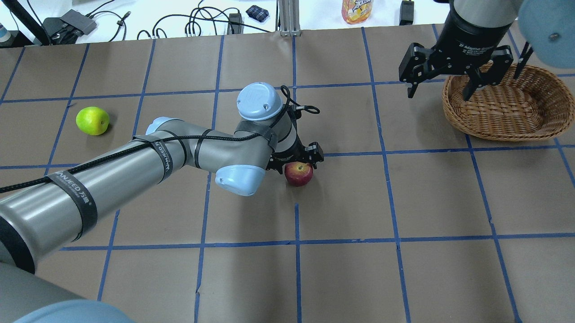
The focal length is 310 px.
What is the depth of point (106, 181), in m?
0.384
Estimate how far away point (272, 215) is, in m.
0.815
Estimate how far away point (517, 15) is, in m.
0.281
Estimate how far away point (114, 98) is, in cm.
100.2
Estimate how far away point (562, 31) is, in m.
0.237
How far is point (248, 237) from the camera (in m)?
0.797
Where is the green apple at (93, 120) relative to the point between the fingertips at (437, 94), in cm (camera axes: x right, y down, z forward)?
-81.6, 0.1, 34.8
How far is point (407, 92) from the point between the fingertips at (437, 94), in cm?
5.4
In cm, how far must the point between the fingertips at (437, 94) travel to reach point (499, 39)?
15.5
